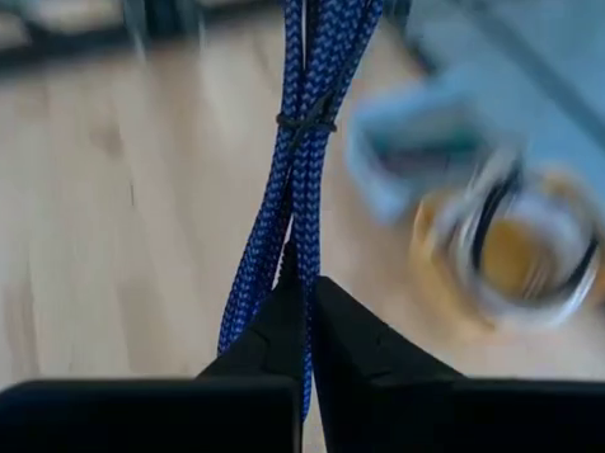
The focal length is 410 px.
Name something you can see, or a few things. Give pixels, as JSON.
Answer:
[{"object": "USB cable", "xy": [303, 150]}, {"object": "thin tie", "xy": [305, 123]}, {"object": "doubled blue cable strands", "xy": [305, 226]}]

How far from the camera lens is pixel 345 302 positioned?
0.289ft

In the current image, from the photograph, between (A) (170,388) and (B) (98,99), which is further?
(B) (98,99)

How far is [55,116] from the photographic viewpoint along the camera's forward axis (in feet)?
1.915

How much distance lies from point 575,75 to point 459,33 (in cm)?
54.7

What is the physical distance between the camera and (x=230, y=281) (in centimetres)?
47.8

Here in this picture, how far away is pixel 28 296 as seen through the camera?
1.478 feet

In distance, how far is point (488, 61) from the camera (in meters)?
1.971

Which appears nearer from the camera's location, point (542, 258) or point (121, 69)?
point (542, 258)

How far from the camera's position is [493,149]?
1.912ft

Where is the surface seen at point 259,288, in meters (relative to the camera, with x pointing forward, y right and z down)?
(0.113, -0.012, 0.017)

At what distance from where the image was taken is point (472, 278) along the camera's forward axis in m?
0.411

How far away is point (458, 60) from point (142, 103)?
1750mm

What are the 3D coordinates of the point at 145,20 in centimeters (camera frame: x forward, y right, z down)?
(65.7, -25.9, -34.0)

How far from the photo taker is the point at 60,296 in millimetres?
453

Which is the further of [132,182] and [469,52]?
[469,52]

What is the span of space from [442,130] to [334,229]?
0.712 feet

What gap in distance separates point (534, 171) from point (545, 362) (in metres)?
0.207
